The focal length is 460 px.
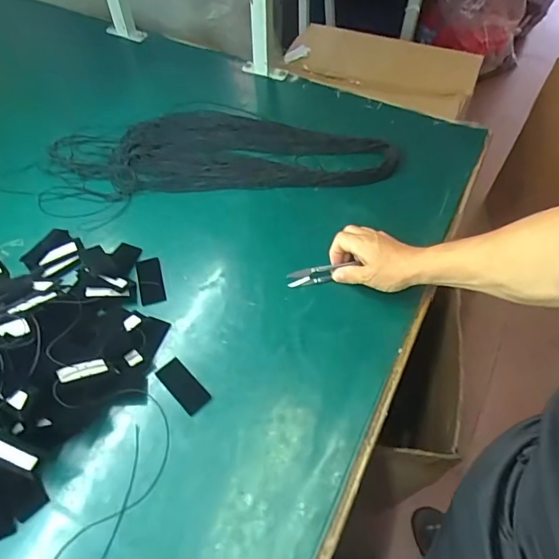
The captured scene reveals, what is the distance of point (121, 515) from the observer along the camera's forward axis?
495mm

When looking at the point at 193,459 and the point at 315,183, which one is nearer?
the point at 193,459

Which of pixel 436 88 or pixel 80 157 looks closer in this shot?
pixel 80 157

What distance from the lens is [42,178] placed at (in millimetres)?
752

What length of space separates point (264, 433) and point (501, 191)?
1.302 meters

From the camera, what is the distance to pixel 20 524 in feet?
1.614

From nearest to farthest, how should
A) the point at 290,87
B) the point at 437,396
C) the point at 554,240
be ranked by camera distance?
the point at 554,240, the point at 290,87, the point at 437,396

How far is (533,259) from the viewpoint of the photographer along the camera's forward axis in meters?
0.452

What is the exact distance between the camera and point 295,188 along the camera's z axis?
73.6 centimetres

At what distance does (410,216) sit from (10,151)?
705mm

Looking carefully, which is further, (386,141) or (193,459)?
(386,141)

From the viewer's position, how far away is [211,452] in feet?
1.742

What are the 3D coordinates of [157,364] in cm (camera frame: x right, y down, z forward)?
(-15.4, 10.7, 58.1)

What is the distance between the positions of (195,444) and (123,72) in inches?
28.42

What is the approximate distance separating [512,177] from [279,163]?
103.4 centimetres

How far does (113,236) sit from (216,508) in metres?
0.405

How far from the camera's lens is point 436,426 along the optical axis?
1118 mm

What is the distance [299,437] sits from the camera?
1.765ft

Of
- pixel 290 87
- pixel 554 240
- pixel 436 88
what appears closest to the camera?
pixel 554 240

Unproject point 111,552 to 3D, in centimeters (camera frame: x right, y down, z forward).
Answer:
(-17.3, 28.1, 47.6)

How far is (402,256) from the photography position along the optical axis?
0.584 m

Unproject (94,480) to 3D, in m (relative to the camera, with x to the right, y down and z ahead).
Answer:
(-0.206, 0.225, 0.516)

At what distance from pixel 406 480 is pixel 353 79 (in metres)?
0.996
